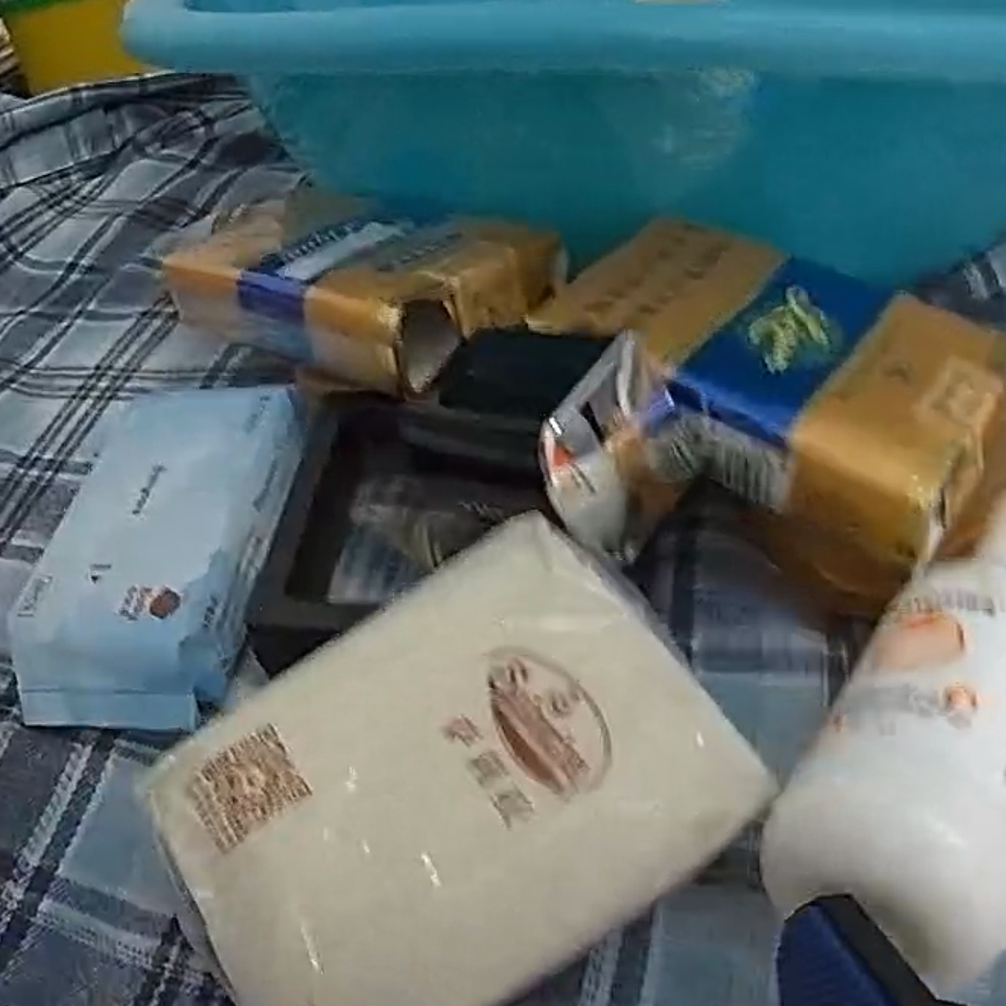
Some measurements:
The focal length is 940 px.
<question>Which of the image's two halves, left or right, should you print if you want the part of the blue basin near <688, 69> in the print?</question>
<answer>Right</answer>
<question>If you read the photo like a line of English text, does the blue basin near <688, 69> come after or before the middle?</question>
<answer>After</answer>
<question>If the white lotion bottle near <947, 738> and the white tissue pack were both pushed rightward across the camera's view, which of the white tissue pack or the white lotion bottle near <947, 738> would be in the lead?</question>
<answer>The white lotion bottle</answer>
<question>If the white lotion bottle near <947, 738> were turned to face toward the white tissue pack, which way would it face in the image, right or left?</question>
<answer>Left</answer>
